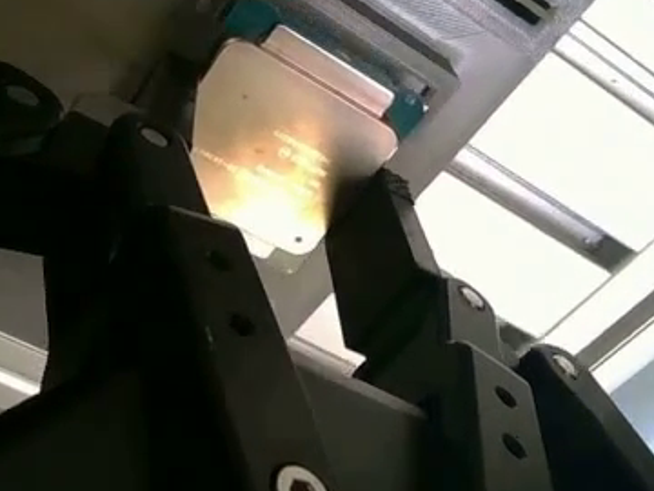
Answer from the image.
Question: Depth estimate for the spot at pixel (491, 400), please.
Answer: Estimated at 9.3 cm.

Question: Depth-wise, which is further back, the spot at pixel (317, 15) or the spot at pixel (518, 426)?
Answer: The spot at pixel (317, 15) is more distant.

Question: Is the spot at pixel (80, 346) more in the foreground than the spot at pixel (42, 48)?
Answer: Yes

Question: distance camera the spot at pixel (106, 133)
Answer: It's 11.2 cm away.

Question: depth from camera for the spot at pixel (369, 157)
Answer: 15.2 cm from the camera.

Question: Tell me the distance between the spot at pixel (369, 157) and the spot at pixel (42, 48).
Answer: They're about 7.8 cm apart.

